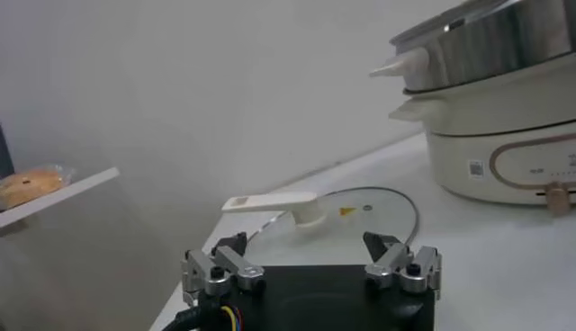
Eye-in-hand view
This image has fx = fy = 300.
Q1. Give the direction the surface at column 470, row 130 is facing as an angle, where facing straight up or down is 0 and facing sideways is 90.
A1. 88 deg

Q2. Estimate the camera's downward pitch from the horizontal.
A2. 12 deg

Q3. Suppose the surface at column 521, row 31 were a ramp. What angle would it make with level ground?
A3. 81 deg

